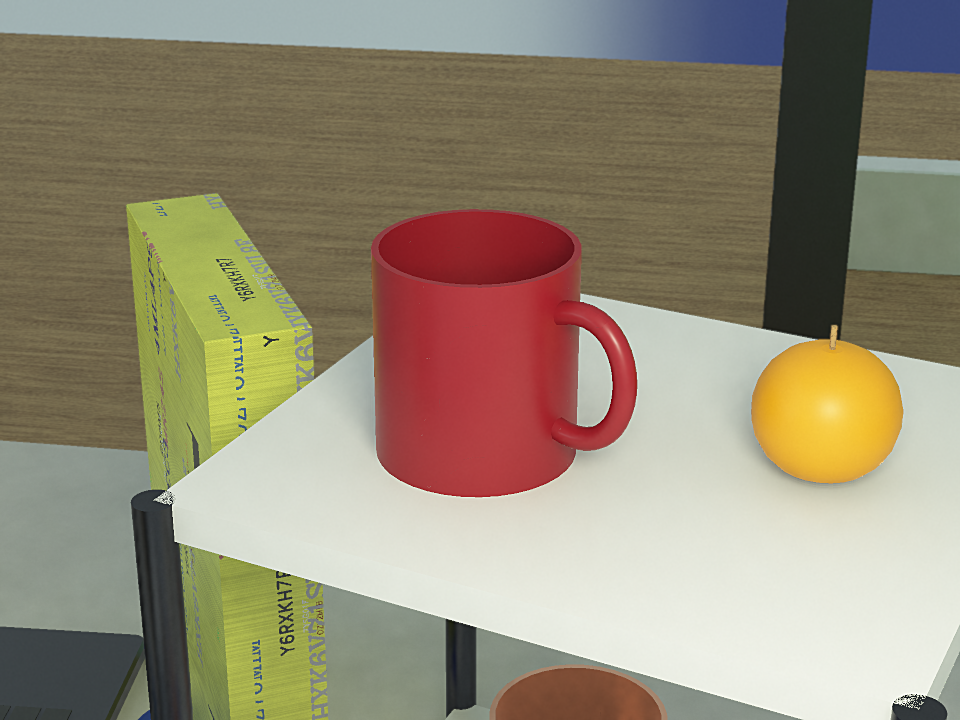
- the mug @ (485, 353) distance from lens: 72.2 cm
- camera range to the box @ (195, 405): 91.4 cm
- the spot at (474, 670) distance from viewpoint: 107.7 cm
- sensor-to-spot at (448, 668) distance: 107.5 cm
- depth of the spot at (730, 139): 459.9 cm
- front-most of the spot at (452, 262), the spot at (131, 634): the spot at (452, 262)
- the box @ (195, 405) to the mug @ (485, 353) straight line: 24.3 cm
